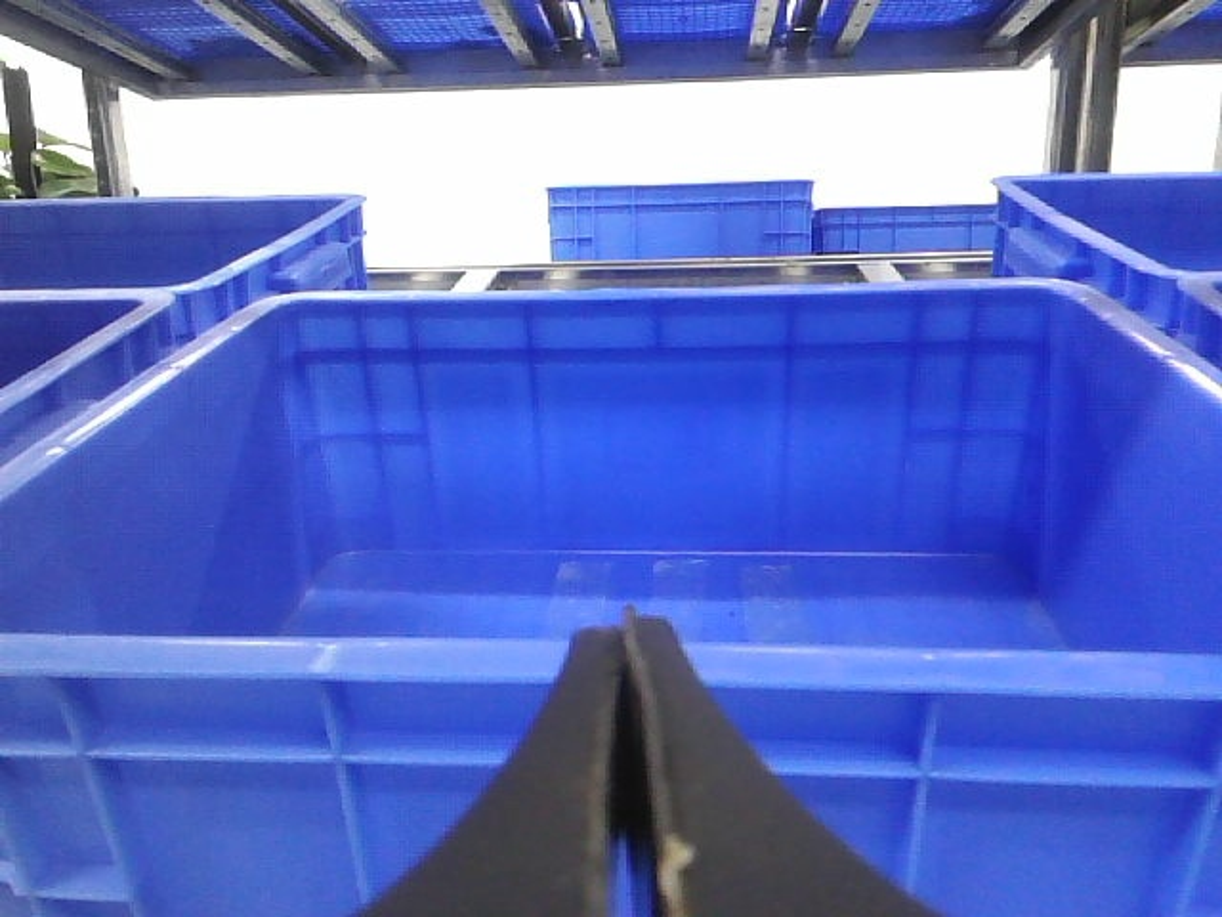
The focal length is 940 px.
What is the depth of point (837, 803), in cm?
22.4
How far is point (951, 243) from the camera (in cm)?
183.0
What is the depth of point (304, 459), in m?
0.53
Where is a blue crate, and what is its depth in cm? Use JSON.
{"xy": [745, 218], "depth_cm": 152.9}
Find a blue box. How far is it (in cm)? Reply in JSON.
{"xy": [846, 230], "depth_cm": 184.2}
